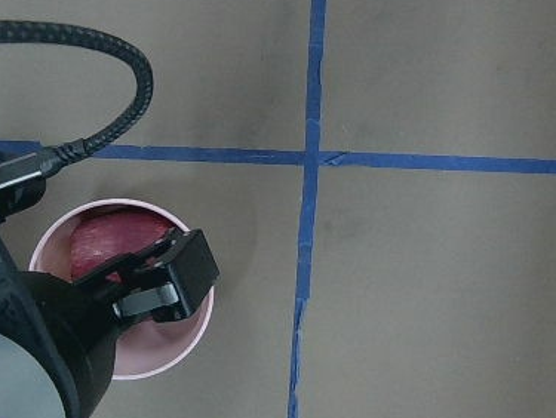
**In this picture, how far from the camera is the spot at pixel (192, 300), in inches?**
12.3 in.

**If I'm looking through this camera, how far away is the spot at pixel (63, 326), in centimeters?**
25.8 cm.

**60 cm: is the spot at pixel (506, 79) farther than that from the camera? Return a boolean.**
False

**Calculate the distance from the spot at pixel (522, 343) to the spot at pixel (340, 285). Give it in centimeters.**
13.9 cm.

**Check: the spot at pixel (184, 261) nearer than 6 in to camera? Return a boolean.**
False

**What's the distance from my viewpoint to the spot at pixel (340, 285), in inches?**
19.6 in.

